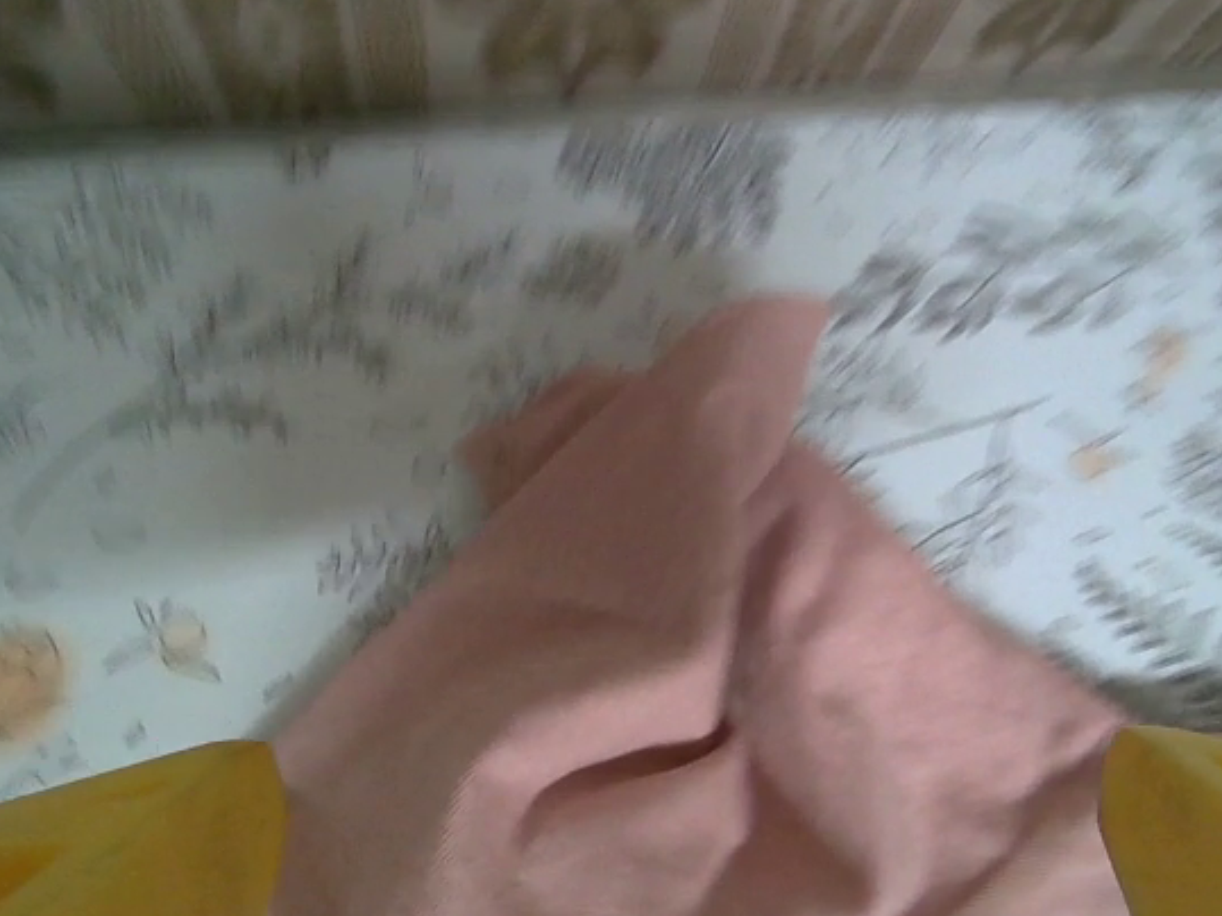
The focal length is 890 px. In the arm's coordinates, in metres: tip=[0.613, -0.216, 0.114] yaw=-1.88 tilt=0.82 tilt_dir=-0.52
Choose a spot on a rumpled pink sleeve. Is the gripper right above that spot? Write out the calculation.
Rumpled pink sleeve: at (688, 656)
Going straight down, the gripper lands at: (616, 774)
Offset right in the picture ≈ 0.010 m
Offset up in the picture ≈ 0.018 m
Picture right, in the arm's axes = (cos(yaw), sin(yaw)) = (cos(-1.88), sin(-1.88)) = (-0.304, -0.953)
Picture up, in the arm's axes = (-sin(yaw), cos(yaw)) = (0.953, -0.304)
Move = offset right · picture right + offset up · picture up = 0.010 · (-0.304, -0.953) + 0.018 · (0.953, -0.304) = (0.014, -0.015) m
New position = tip + move = (0.613, -0.216) + (0.014, -0.015) = (0.627, -0.231) m
Distance to move = √(0.014² + (-0.015)²) = 0.021 m
Lined up (within 0.02 m)? 0.021 ≥ 0.02, so no
